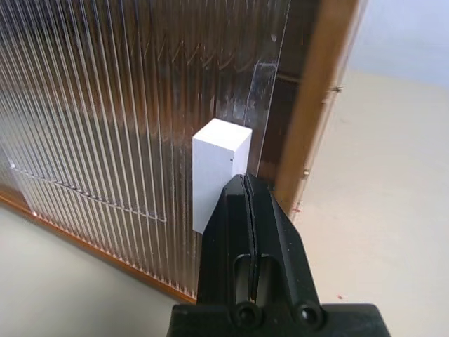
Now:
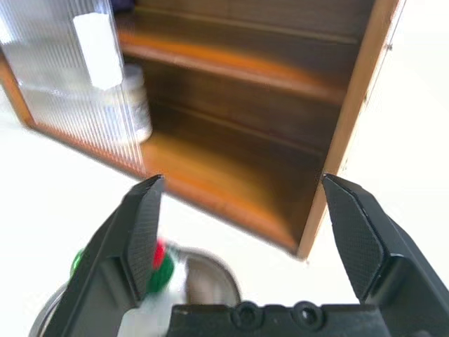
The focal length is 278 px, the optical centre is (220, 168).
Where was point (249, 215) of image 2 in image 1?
hidden
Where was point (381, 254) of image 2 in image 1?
on the gripper
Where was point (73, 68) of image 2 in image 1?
out of view
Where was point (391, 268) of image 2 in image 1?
on the gripper
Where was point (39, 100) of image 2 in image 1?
out of view
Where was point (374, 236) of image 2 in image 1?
on the gripper
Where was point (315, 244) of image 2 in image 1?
hidden
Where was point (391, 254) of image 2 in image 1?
on the gripper
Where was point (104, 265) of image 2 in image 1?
on the gripper
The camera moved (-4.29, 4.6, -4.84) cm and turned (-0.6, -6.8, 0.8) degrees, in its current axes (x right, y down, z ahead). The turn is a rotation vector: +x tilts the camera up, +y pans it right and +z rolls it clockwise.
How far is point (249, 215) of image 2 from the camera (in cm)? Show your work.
Match in image 1: hidden, so can't triangulate
Depth by eye ≈ 30.5 cm
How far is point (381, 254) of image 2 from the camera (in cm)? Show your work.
Match in image 1: it moves with the camera, so can't triangulate
Depth by eye ≈ 7.1 cm
